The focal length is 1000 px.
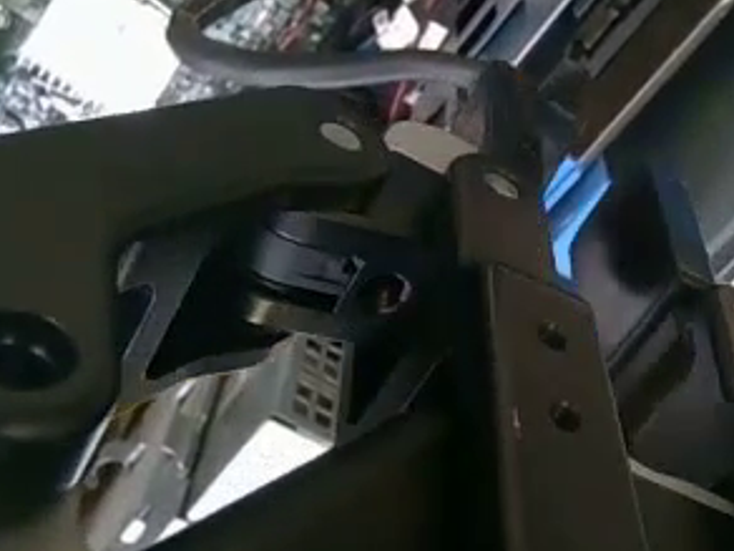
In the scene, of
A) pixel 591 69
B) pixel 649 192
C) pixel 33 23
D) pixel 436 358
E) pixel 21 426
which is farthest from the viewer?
pixel 33 23

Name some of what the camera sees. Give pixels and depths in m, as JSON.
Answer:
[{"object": "disk", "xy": [669, 26], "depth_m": 0.206}]

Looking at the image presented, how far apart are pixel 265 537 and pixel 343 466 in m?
0.011

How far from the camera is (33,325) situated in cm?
7.7

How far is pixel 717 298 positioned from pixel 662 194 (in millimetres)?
24

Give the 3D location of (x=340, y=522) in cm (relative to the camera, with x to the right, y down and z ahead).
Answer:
(-0.2, 1.8, 7.8)

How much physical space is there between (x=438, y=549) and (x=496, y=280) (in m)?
0.029

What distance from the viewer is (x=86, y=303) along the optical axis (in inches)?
3.15

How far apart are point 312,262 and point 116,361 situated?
36 millimetres

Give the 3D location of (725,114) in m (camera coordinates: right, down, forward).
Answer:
(0.099, -0.044, 0.263)

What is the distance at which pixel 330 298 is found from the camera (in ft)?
0.372

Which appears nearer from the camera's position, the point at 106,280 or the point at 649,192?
the point at 106,280

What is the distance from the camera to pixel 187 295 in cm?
10.9

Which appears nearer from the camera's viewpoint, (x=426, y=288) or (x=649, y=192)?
(x=426, y=288)

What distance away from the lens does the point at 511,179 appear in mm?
119

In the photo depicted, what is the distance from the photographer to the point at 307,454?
26.5 centimetres

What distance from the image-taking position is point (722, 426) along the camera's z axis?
104 millimetres

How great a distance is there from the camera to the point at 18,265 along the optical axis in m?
0.081
